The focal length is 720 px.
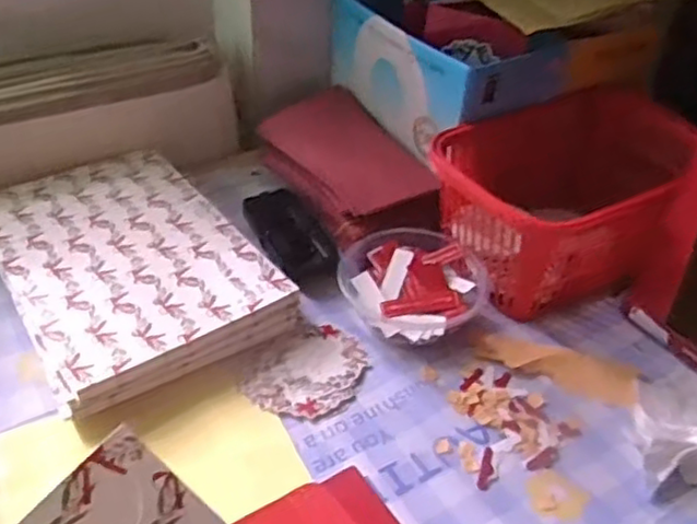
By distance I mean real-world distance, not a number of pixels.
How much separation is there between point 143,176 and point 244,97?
6.45 inches

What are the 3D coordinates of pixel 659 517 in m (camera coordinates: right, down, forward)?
(0.194, 0.159, 0.450)

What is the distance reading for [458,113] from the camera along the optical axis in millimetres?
602

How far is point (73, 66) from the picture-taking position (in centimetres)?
68.9

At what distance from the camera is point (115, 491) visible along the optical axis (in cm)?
26.3

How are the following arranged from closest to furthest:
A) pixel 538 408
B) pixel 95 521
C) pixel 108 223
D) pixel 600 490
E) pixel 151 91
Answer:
pixel 95 521, pixel 600 490, pixel 538 408, pixel 108 223, pixel 151 91

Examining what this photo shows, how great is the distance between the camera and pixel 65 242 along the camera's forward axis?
0.579 meters

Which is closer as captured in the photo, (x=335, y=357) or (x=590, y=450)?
(x=590, y=450)

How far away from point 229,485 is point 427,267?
0.732 feet

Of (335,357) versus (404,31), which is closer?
(335,357)

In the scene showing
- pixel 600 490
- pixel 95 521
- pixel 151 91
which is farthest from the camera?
pixel 151 91

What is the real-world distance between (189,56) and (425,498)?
0.479 m

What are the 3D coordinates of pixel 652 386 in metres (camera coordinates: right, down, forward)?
(0.220, 0.090, 0.520)

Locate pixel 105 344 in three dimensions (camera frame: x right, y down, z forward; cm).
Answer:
(-16.8, 5.7, 49.2)

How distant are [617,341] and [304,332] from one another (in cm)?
24.6

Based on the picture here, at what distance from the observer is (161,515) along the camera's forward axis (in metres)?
0.266

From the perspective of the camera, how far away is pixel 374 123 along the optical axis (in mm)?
703

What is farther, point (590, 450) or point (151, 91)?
point (151, 91)

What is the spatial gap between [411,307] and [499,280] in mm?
82

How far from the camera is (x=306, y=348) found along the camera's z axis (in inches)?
21.34

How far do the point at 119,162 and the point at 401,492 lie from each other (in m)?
0.409

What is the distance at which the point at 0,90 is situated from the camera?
0.659m

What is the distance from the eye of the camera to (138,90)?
0.690m
